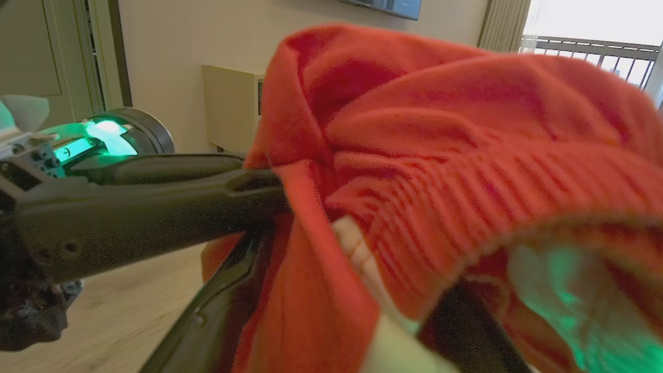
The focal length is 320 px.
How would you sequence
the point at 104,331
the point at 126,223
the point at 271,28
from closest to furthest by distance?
the point at 126,223 < the point at 104,331 < the point at 271,28

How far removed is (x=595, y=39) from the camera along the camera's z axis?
8.823 feet

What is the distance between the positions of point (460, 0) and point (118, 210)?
3.258m

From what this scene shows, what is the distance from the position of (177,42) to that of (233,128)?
0.412 meters

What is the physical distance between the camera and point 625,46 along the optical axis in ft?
8.429

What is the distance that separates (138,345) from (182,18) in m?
1.190

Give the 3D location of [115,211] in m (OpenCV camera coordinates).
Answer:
(-0.058, 0.007, 0.085)

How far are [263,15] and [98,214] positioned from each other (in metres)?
1.639

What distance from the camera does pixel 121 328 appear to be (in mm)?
699

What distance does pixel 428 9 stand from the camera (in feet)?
7.771

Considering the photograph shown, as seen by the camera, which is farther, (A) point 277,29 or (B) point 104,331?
(A) point 277,29

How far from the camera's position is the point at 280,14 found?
5.019ft

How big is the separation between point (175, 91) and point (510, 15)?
3.094 metres

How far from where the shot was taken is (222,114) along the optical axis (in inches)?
55.25

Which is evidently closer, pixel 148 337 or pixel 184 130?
pixel 148 337

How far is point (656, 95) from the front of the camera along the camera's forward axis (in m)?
2.461

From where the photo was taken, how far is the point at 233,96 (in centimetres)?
133.4

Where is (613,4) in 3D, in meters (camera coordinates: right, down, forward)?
(2.400, -1.546, 2.543)

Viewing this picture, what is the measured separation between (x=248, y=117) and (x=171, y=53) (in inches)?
16.68

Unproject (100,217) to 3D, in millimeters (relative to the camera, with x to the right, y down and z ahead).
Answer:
(-61, 8, 85)

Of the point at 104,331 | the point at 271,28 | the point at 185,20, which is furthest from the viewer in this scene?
the point at 271,28

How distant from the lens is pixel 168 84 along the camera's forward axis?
133.8 cm
